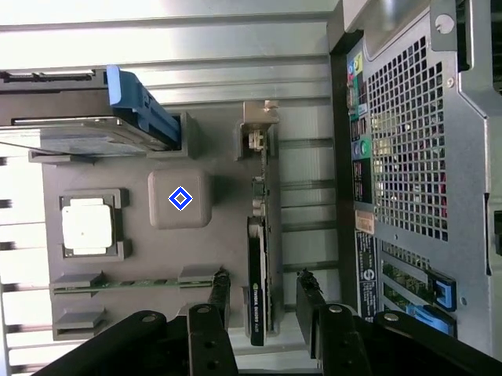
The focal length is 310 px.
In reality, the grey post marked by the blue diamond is 3 cm wide.
